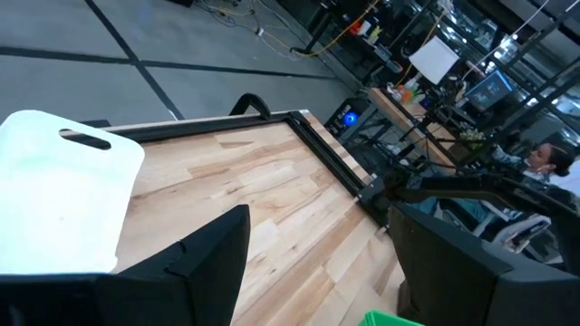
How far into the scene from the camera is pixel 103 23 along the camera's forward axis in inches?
85.96

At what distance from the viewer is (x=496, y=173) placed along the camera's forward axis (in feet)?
1.74

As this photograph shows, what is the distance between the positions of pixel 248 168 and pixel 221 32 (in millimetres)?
3325

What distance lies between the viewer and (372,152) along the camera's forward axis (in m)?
3.27

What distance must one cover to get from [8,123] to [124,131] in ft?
0.56

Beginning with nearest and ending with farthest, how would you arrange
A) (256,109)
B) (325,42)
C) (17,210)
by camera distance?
(17,210), (256,109), (325,42)

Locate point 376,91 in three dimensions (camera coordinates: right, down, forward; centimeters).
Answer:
(59.7, -52.9, 209.4)

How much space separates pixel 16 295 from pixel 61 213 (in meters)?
0.35

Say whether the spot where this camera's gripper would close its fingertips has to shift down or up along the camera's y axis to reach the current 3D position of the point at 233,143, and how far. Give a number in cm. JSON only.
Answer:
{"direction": "up", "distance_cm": 7.0}

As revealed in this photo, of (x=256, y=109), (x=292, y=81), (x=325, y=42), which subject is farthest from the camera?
(x=325, y=42)

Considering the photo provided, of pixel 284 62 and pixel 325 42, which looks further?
pixel 325 42

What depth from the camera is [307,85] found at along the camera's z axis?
4034mm

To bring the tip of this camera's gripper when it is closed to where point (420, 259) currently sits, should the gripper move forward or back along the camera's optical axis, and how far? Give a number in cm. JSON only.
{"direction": "back", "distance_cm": 2.5}

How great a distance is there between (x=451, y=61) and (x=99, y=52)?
2376 mm

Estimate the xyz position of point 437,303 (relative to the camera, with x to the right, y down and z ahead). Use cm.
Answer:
(3.8, 3.7, 7.7)

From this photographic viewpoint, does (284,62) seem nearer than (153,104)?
No

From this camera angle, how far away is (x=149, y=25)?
2.57 m

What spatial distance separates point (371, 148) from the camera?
3.35 m

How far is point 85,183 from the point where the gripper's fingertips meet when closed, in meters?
0.35

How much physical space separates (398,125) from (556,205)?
5.588ft

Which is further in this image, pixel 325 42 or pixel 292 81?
pixel 325 42

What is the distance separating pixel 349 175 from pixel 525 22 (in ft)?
15.41

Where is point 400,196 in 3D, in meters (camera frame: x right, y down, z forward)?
(0.278, 0.081, 0.760)

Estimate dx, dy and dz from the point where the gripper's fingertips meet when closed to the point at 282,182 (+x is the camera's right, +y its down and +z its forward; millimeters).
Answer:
(-35, 19, 564)

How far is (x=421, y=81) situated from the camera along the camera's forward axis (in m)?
2.35

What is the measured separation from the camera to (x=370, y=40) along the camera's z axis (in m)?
4.44

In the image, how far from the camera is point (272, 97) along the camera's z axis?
3.12 meters
